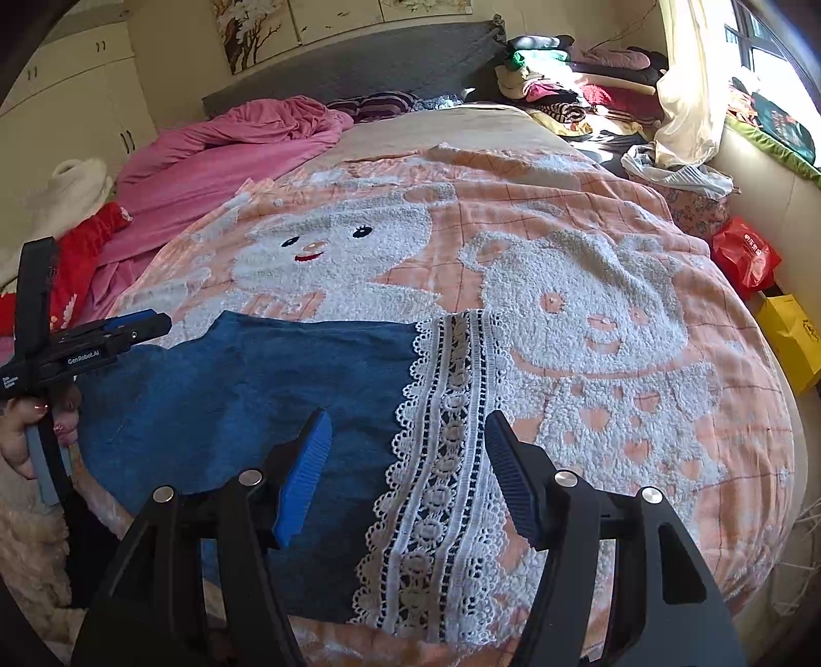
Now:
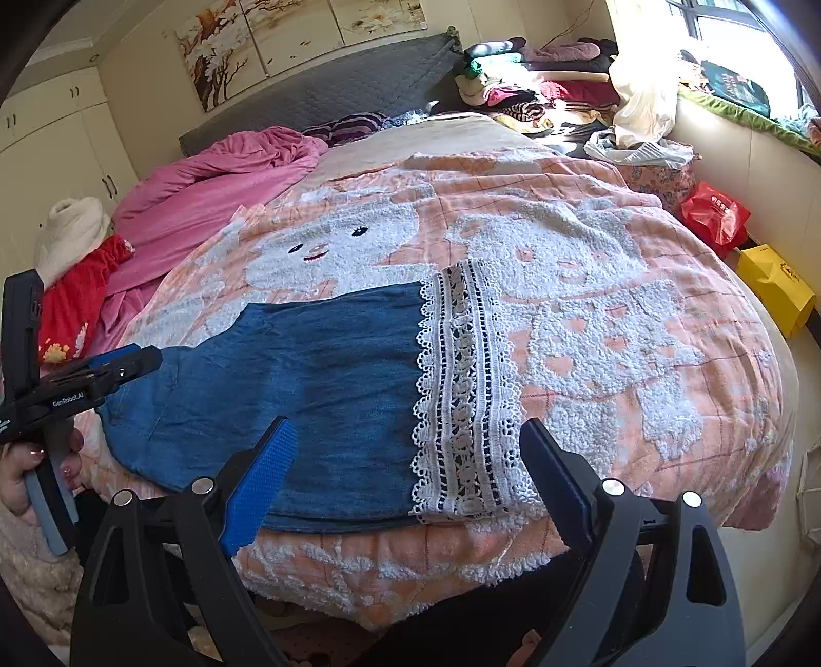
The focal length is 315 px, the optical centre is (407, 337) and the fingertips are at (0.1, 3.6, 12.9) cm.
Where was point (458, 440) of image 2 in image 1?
[412, 561]
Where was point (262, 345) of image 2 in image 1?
[227, 372]
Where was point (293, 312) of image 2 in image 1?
[266, 334]
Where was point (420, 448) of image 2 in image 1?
[369, 552]
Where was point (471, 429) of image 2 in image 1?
[433, 556]
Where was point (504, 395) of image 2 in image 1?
[484, 522]
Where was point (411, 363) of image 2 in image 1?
[385, 443]
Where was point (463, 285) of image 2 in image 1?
[467, 347]
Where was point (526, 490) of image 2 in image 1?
[476, 636]
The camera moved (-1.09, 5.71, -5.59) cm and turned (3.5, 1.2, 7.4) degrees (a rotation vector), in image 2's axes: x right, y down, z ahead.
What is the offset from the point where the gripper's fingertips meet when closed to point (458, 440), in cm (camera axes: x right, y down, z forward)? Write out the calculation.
Same point in image 1: (412, 561)
Lens distortion: too large to triangulate
Estimated depth ~ 17.1 cm
Right of the camera ~ 2.9 cm
Down from the camera ~ 5.9 cm
Offset = (right, down, depth) - fingertips = (2.9, 5.9, 17.1) - (0.1, 3.6, 12.9) = (2.8, 2.3, 4.2) cm
Would the fingertips close on that exact spot? no
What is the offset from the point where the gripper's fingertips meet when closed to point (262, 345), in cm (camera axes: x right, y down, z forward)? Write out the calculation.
Same point in image 1: (227, 372)
Lens distortion: too large to triangulate
Estimated depth ~ 28.8 cm
Right of the camera ~ -14.3 cm
Down from the camera ~ 0.8 cm
Offset = (right, down, depth) - fingertips = (-14.3, 0.8, 28.8) - (0.1, 3.6, 12.9) = (-14.4, -2.8, 15.9) cm
Would the fingertips close on that exact spot? no
